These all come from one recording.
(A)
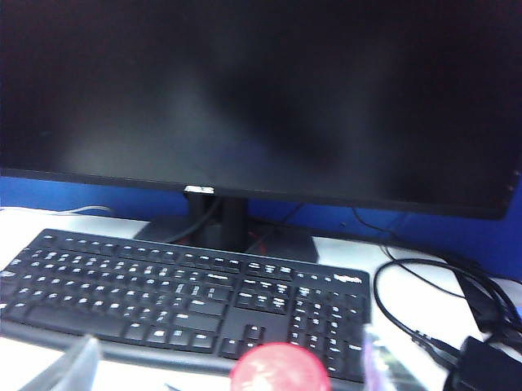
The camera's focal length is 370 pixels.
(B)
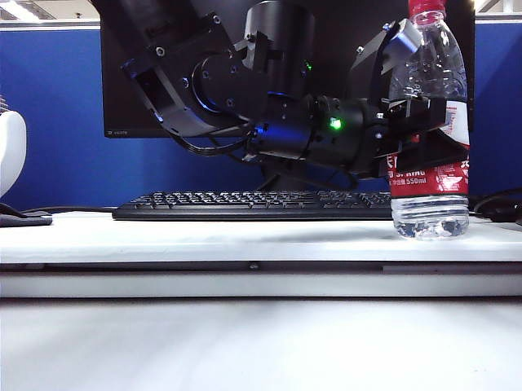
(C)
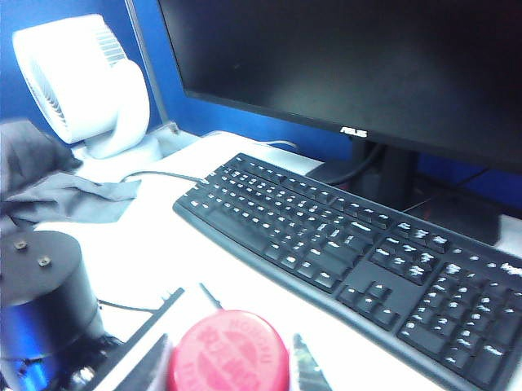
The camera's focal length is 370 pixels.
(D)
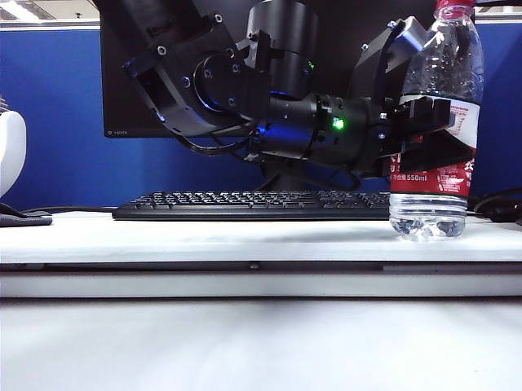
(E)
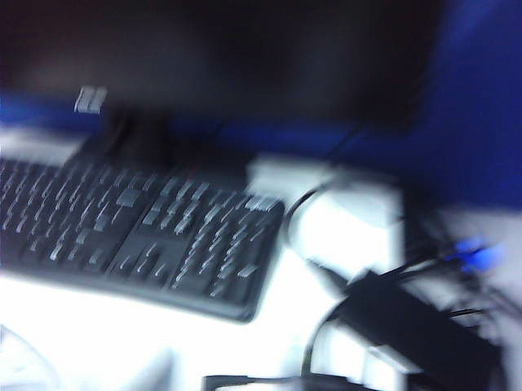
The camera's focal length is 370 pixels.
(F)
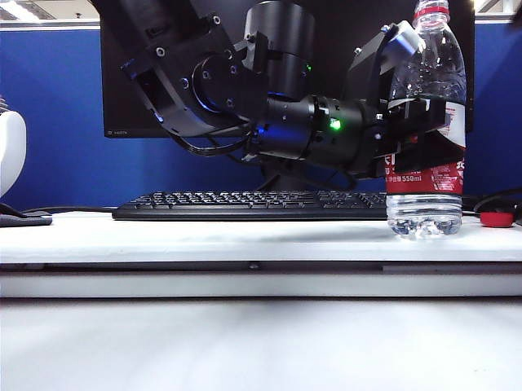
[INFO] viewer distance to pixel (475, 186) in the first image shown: 13.9 inches
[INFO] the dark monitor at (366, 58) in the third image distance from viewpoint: 13.1 inches
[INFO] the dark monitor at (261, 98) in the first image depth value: 13.4 inches
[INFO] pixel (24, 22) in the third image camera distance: 26.1 inches
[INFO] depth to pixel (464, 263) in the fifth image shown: 17.9 inches
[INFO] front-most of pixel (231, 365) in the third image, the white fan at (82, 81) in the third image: pixel (231, 365) in the third image
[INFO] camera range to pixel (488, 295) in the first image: 19.9 inches
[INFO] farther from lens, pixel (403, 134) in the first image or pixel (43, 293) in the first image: pixel (43, 293) in the first image
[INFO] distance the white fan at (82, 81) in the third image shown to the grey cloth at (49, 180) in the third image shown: 6.8 inches
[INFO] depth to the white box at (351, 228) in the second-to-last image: 17.2 inches
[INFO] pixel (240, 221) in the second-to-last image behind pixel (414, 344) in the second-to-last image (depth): 3.9 inches
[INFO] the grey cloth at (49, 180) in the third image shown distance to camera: 23.5 inches
